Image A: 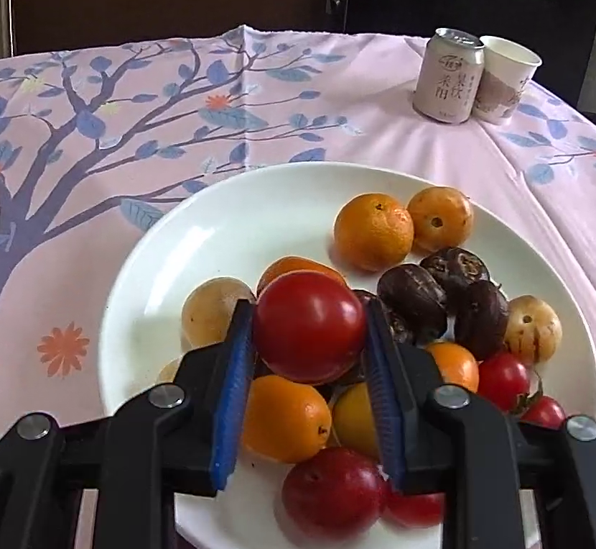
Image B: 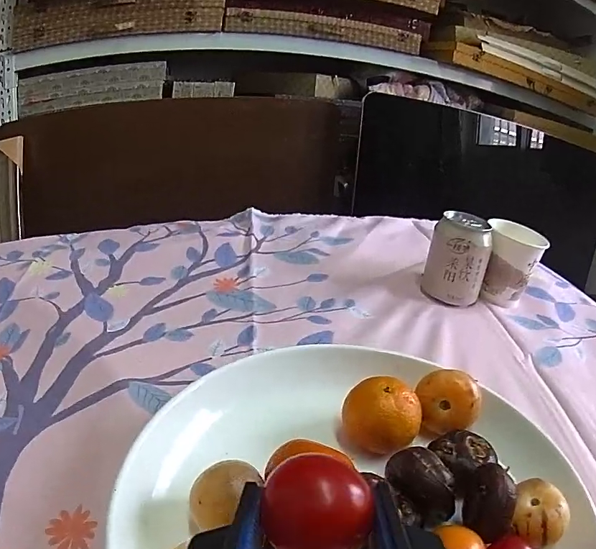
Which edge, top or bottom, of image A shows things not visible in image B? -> bottom
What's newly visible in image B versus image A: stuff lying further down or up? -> up
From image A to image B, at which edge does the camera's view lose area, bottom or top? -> bottom
